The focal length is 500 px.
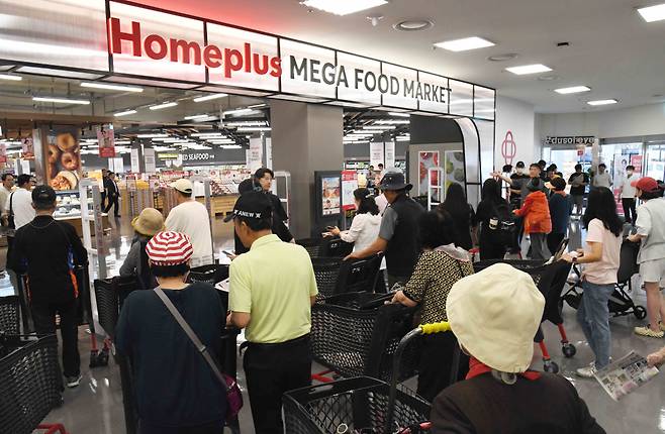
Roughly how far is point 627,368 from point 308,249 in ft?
11.8

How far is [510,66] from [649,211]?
4894mm

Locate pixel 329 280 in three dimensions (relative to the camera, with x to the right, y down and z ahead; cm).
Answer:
(-2, 53, 418)

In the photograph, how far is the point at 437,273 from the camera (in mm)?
2709

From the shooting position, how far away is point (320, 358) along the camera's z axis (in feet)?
10.4

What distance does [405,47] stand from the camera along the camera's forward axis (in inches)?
289

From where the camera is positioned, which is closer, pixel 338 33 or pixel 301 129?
pixel 338 33

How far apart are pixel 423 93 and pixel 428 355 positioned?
7125mm

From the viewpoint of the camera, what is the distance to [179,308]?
6.79 feet

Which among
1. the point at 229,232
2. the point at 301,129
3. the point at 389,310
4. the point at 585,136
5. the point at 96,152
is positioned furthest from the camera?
the point at 96,152

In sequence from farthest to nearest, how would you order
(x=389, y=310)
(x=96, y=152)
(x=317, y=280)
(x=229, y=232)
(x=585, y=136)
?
(x=96, y=152)
(x=585, y=136)
(x=229, y=232)
(x=317, y=280)
(x=389, y=310)

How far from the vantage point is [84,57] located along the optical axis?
462cm

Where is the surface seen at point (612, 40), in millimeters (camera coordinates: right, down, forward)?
(4039, -2540, 7145)

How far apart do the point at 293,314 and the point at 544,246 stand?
6115 millimetres

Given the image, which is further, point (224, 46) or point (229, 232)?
point (229, 232)

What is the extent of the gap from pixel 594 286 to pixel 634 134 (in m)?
15.8

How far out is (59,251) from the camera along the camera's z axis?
13.0 feet

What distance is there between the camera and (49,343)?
9.56ft

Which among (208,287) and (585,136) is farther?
(585,136)

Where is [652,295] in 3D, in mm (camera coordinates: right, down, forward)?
(3244, 794, 5031)

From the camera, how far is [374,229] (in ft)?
15.7

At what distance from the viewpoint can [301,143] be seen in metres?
7.99

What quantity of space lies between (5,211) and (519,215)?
9.84 metres
